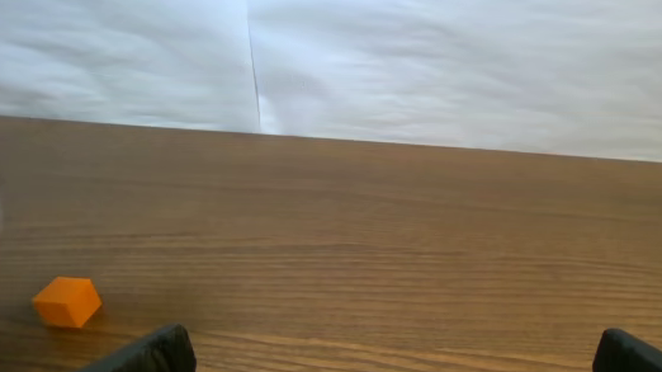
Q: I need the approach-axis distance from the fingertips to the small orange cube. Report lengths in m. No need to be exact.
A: 0.16 m
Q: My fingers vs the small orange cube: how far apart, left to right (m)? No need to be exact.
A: left 0.24 m
